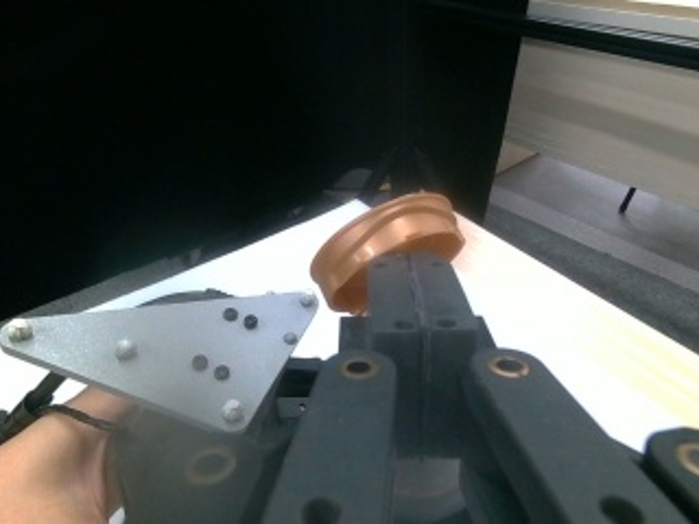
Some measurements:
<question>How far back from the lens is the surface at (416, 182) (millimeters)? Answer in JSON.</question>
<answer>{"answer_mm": 1434}</answer>
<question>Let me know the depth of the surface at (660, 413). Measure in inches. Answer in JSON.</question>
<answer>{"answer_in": 13.9}</answer>
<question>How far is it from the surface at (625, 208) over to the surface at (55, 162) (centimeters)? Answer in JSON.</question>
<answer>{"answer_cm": 184.0}</answer>
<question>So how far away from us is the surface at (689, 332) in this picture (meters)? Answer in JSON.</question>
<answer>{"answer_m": 1.291}</answer>
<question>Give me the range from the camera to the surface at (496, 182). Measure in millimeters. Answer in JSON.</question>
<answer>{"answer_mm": 2014}</answer>
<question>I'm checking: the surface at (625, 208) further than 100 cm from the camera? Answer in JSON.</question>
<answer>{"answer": true}</answer>
